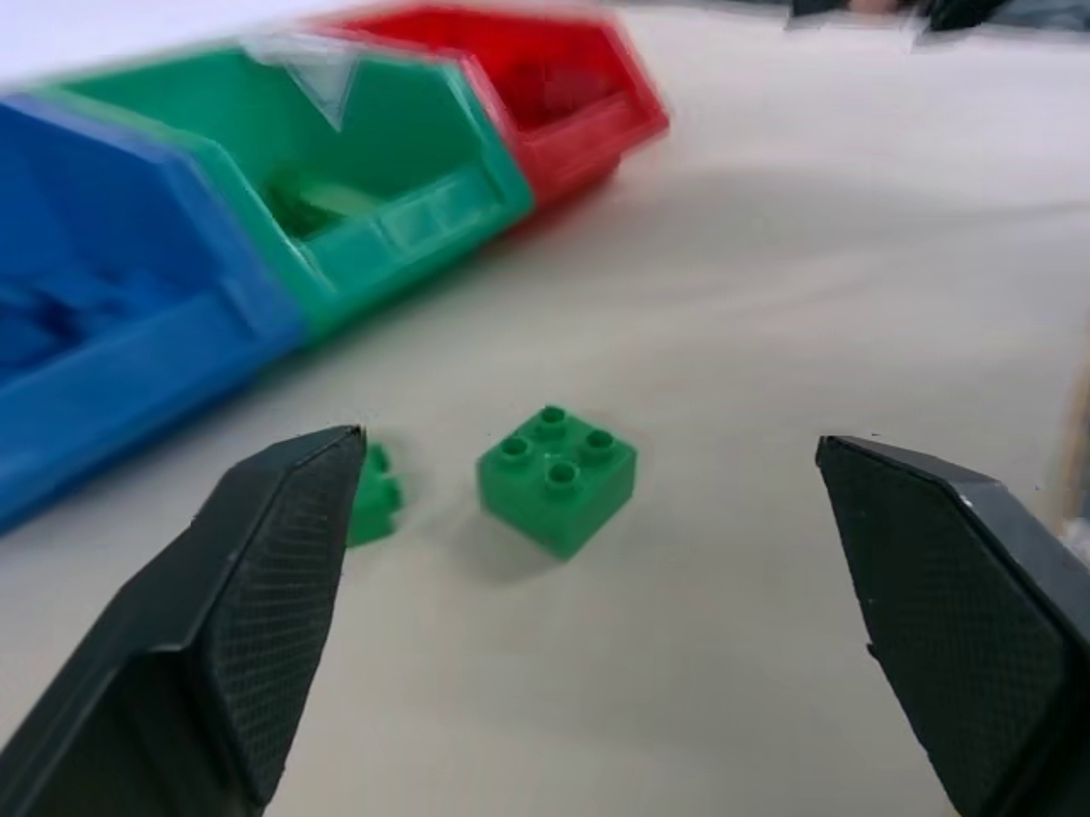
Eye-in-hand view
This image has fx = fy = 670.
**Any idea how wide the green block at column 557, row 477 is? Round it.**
Close to 4 centimetres.

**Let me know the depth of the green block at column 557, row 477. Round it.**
Around 18 centimetres.

